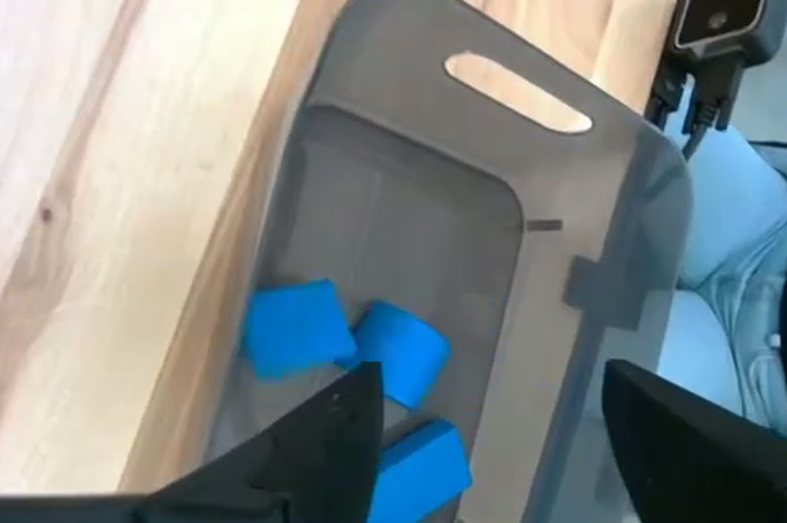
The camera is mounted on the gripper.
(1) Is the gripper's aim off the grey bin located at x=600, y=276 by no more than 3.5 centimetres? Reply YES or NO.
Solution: NO
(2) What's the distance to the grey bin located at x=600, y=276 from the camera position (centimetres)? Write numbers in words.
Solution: twenty-seven centimetres
